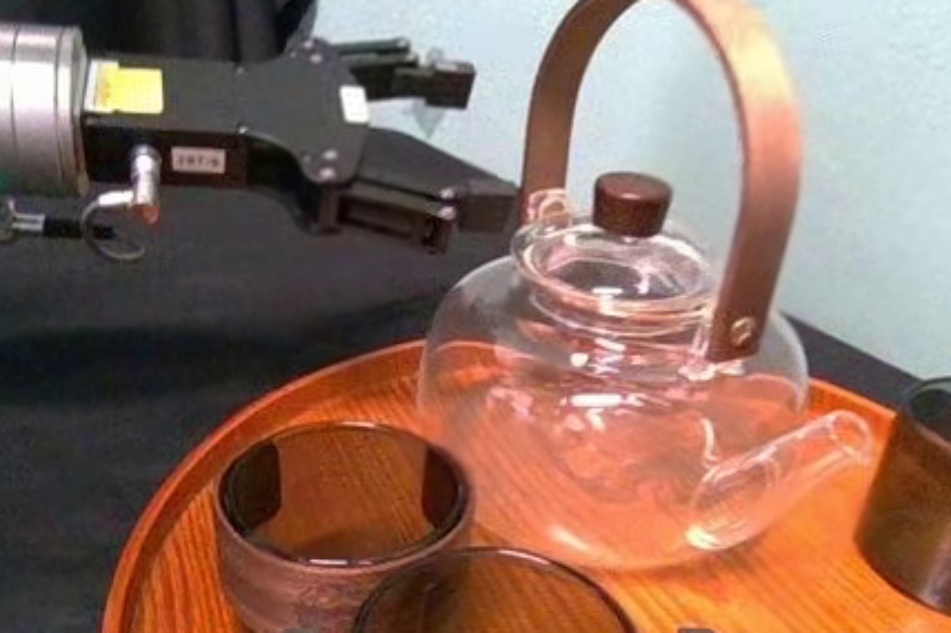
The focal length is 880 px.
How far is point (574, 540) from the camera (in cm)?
29.1
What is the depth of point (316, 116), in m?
0.320
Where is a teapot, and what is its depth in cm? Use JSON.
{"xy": [612, 378], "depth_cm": 27.9}
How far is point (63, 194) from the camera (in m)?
0.307
